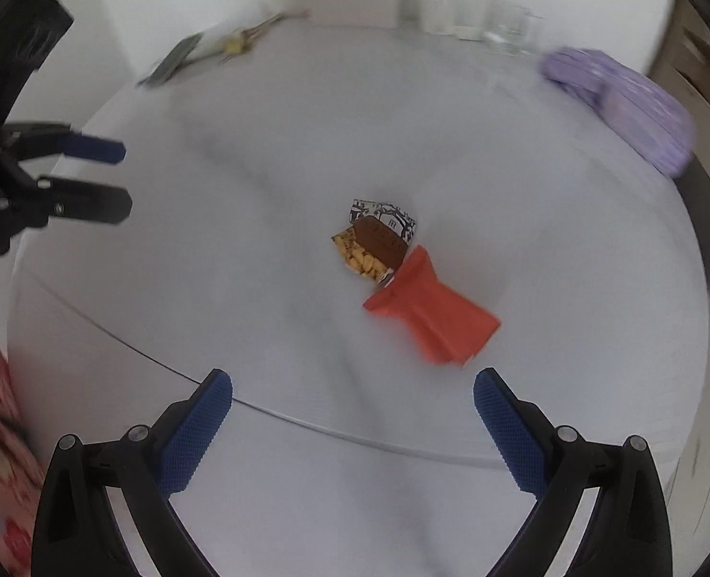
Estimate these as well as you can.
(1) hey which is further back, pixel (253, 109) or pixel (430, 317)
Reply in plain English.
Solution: Depth comparison of pixel (253, 109) and pixel (430, 317): the farther is pixel (253, 109).
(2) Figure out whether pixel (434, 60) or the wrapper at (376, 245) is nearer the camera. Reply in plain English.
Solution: Between the wrapper at (376, 245) and pixel (434, 60), the lens is nearest to the wrapper at (376, 245).
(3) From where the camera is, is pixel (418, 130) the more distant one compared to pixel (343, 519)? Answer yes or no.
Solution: Yes
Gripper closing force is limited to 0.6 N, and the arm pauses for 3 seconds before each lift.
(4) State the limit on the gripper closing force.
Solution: The gripper closing force is limited to 0.6 N.
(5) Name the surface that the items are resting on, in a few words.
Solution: A white marble-look table
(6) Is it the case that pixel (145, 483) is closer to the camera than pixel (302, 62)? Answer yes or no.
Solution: Yes
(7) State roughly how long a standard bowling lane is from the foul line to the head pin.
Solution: A standard bowling lane is about 18.3 metres (60 feet) from the foul line to the head pin.
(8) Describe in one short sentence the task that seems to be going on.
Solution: A robot gripper seems to be about to pick up small items from a table.
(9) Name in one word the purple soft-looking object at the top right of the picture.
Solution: Pouch
